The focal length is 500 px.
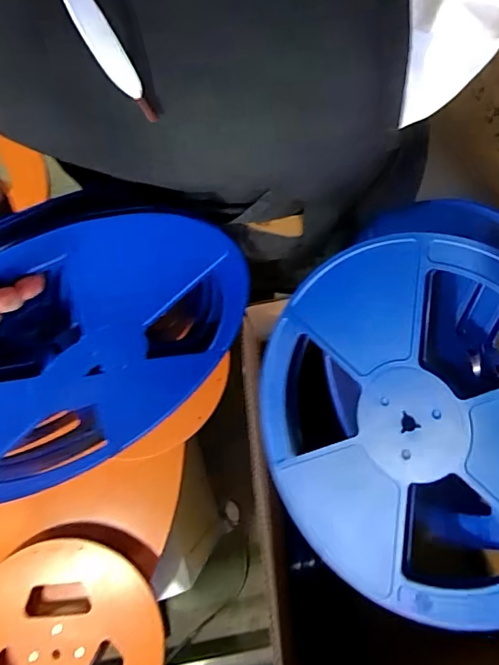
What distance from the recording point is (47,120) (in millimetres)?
247

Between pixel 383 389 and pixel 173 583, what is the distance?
573 mm

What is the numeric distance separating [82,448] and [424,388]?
0.346 metres

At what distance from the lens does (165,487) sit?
0.790m

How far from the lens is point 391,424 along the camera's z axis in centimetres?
43.7

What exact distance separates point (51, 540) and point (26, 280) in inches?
20.71

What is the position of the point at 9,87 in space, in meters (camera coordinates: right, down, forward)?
(-0.111, -0.115, 0.236)

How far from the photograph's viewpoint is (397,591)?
443 mm

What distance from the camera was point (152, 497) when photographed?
2.589ft

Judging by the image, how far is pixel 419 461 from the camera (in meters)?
0.424

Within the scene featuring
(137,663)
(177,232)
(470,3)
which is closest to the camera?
(470,3)

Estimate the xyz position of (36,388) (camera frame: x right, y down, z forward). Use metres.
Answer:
(-0.169, 0.042, 0.432)

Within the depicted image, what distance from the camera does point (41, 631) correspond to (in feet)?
2.460

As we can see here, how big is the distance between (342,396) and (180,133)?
1.393ft

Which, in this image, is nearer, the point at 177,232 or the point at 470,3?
the point at 470,3

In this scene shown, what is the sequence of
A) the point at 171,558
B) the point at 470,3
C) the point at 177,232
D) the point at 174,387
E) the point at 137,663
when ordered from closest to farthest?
the point at 470,3, the point at 177,232, the point at 174,387, the point at 137,663, the point at 171,558

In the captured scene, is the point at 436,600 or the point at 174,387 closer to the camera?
the point at 436,600

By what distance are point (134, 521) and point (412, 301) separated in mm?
558

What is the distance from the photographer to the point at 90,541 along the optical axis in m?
0.753

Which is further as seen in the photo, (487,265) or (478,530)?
(478,530)

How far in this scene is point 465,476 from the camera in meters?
0.398

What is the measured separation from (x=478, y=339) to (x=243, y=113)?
12.43 inches

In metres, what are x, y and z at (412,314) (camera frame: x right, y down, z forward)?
(0.142, -0.016, 0.418)
